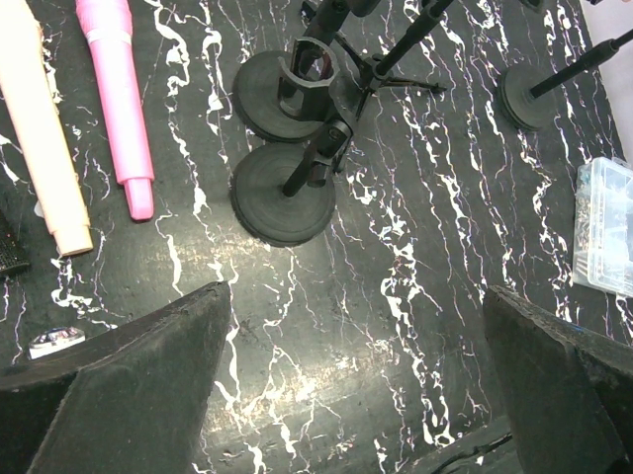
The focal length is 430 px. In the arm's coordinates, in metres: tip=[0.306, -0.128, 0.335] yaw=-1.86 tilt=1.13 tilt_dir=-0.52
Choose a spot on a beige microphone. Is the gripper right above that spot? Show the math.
Beige microphone: pixel (34, 128)
Spot straight below the gripper: (220, 313)
Error right in the picture ≈ -0.167 m
Error up in the picture ≈ 0.152 m
Picture right, in the arm's axes = (cos(yaw), sin(yaw)) = (cos(-1.86), sin(-1.86)) = (-0.285, -0.958)
Picture up, in the arm's axes = (-sin(yaw), cos(yaw)) = (0.958, -0.285)
Move = error right × picture right + error up × picture up = -0.167 × (-0.285, -0.958) + 0.152 × (0.958, -0.285) = (0.193, 0.117) m
Target = tip + move = (0.306, -0.128) + (0.193, 0.117) = (0.499, -0.011) m
Length of the move = √(0.193² + 0.117²) = 0.226 m
Lined up (within 0.02 m)? 0.226 ≥ 0.02, so no
